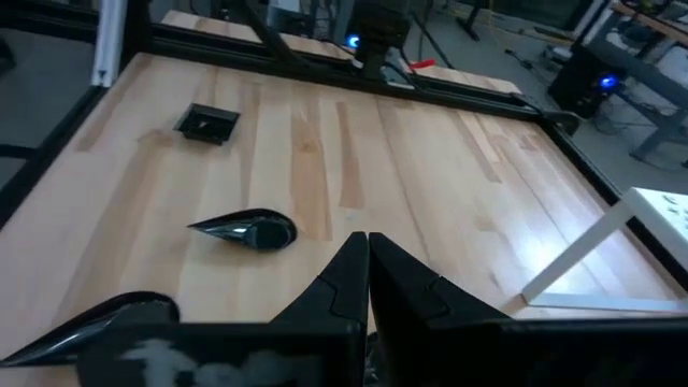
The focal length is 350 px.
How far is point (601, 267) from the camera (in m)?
0.426
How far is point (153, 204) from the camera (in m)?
0.329
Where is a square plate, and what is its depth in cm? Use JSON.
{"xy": [209, 124], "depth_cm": 41.9}
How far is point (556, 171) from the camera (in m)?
0.573
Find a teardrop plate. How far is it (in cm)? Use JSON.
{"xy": [248, 230], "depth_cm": 31.7}
